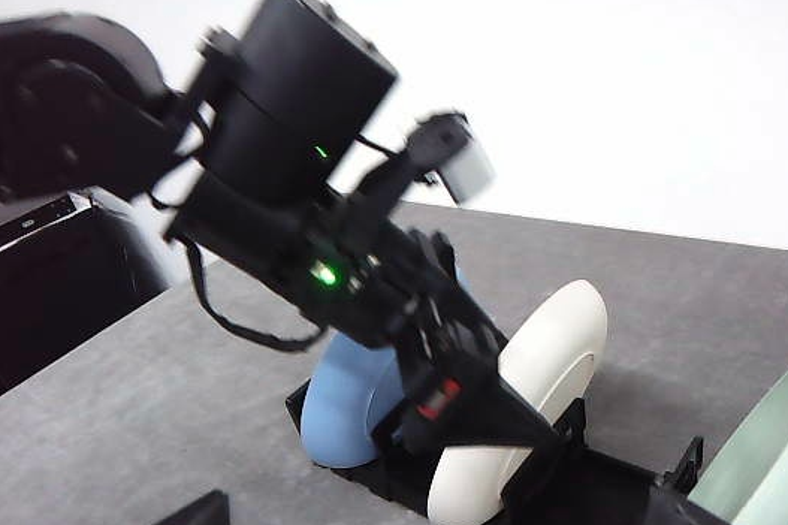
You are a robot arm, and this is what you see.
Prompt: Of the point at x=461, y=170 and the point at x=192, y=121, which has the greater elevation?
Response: The point at x=192, y=121.

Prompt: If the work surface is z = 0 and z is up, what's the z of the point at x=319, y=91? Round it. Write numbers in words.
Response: Thirty-five centimetres.

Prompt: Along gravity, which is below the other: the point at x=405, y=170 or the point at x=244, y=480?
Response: The point at x=244, y=480.

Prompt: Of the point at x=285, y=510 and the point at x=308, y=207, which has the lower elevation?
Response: The point at x=285, y=510.

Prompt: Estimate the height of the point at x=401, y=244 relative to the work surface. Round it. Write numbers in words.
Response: Twenty-seven centimetres.

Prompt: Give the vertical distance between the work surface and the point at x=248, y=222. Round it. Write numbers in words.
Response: Thirty-one centimetres.

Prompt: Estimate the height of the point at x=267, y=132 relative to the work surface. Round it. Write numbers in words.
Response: Thirty-four centimetres.

